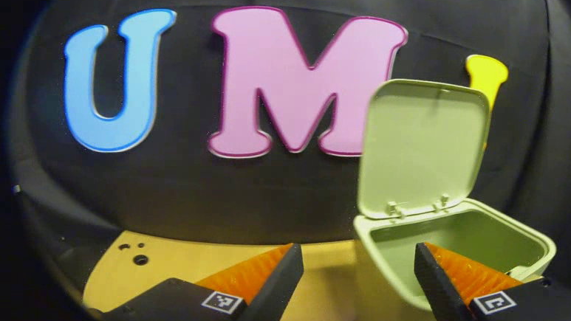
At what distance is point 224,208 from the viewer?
515 mm

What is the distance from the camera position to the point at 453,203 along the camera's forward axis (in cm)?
23.9

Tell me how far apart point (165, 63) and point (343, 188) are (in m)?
0.47

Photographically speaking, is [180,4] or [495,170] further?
[495,170]

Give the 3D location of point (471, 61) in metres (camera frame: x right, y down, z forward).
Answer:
(0.368, -0.234, 0.331)

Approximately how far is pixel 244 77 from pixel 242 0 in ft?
0.55

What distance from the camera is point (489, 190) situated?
40.0cm

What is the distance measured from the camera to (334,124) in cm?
41.9

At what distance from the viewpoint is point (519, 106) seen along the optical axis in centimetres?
31.6

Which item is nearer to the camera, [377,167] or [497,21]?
[377,167]

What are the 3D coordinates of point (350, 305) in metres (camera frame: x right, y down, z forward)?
(0.102, 0.337, 0.382)

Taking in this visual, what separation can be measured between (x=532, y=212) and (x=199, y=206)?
80.5 centimetres

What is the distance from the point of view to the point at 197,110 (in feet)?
1.36

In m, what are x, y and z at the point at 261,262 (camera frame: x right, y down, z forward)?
(-0.018, 0.067, 0.128)

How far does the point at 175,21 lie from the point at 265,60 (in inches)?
8.50

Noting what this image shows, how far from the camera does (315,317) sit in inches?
14.28

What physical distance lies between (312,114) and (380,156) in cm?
22.5

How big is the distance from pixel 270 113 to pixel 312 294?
1.386 ft

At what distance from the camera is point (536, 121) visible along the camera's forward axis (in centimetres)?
30.4

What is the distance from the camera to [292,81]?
39.0cm

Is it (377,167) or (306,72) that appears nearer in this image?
(377,167)
